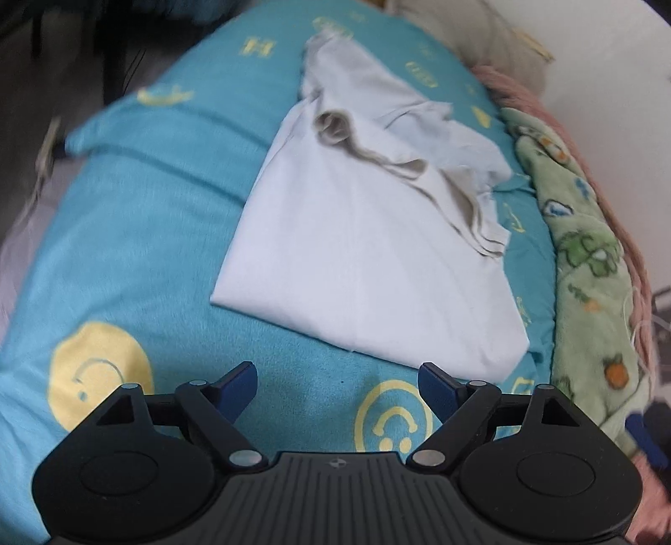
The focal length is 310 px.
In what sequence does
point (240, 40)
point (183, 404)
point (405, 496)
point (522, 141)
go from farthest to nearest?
point (522, 141)
point (240, 40)
point (183, 404)
point (405, 496)

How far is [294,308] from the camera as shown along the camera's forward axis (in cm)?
19.4

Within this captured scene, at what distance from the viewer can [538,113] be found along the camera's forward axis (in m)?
0.620

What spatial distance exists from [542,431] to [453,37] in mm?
1025

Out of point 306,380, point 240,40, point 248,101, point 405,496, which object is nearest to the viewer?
point 405,496

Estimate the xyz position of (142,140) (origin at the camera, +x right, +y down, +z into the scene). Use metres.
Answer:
(-0.155, -0.121, 0.190)

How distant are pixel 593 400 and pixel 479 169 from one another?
1.246ft

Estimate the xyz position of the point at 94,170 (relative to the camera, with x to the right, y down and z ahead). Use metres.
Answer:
(-0.190, -0.095, 0.174)

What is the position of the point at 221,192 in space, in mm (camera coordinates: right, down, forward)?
(-84, -72, 205)

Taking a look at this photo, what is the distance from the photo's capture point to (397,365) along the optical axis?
23.0 centimetres

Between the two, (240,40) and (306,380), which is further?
(240,40)

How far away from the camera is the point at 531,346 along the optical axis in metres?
0.341

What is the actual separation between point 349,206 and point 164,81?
24.2cm

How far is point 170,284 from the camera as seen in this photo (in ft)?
0.556

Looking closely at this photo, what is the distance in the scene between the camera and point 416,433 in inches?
8.56

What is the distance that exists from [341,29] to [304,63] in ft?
0.709

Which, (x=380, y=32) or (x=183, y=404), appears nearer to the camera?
(x=183, y=404)

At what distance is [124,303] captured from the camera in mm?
152

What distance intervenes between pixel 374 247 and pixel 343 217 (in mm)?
32

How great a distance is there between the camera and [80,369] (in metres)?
0.126

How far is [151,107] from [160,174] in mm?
88

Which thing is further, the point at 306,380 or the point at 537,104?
the point at 537,104

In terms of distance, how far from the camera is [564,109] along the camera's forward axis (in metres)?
0.900
